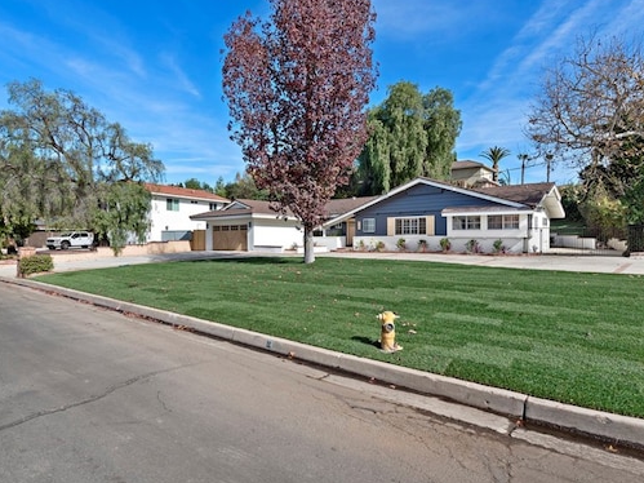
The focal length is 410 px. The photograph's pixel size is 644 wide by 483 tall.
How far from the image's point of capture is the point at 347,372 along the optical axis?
4944 millimetres

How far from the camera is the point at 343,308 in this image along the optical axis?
785 cm

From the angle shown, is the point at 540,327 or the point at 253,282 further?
the point at 253,282

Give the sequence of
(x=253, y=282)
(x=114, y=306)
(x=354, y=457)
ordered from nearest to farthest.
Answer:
(x=354, y=457), (x=114, y=306), (x=253, y=282)

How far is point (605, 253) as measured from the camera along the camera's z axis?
2141cm

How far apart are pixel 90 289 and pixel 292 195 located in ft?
23.7

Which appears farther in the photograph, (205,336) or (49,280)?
(49,280)

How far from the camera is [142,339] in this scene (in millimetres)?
6643

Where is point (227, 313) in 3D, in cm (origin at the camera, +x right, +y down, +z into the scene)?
(-177, 134, 767)

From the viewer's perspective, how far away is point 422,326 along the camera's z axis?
6326mm

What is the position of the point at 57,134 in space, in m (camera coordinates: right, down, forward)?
(-16.87, -6.80, 25.93)

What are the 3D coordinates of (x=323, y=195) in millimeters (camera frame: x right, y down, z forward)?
(45, -1753, 15536)

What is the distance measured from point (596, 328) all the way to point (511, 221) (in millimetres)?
18597

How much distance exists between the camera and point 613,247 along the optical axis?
27543mm

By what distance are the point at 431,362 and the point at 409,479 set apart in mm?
2056

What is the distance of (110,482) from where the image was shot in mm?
2780

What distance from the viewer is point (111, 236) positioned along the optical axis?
26.9 meters

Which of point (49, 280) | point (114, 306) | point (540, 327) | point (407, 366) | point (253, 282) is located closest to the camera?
point (407, 366)

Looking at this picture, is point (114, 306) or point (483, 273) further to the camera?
point (483, 273)

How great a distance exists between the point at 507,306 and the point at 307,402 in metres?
4.93

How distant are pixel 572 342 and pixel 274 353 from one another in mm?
3964

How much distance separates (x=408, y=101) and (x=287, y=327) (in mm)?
37095

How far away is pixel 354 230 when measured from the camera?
99.4 feet
